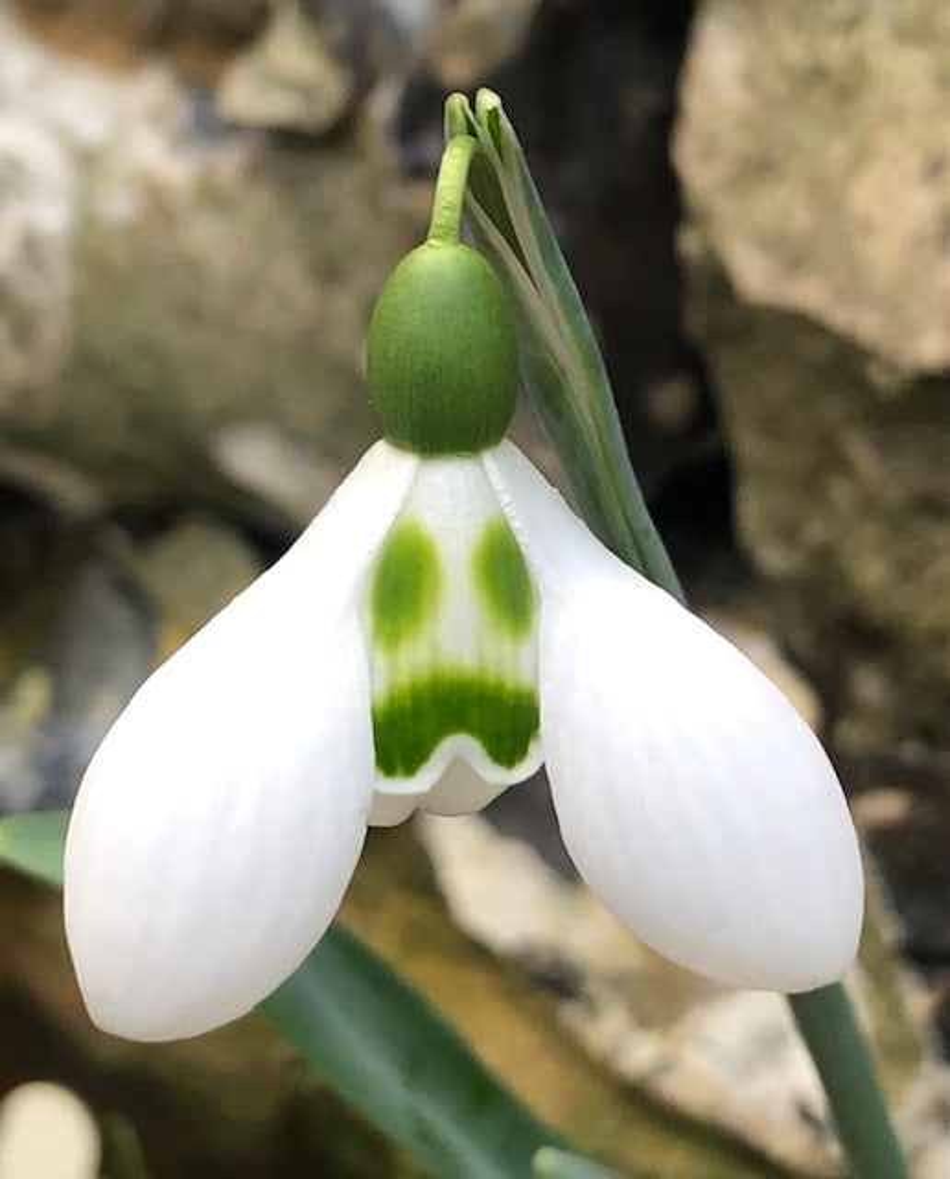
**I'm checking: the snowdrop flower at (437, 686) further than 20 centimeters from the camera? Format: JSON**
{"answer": false}

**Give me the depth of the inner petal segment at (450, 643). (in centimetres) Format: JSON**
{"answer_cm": 7.5}

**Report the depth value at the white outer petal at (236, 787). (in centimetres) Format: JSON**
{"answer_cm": 6.9}

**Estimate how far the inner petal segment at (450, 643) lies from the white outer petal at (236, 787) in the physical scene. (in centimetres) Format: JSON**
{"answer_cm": 0.9}

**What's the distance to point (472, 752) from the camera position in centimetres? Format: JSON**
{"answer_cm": 7.6}

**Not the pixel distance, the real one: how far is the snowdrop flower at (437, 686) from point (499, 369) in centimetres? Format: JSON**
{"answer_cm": 1.1}

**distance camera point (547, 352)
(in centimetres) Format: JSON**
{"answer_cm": 8.3}

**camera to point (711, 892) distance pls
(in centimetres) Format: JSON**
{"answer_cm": 7.0}

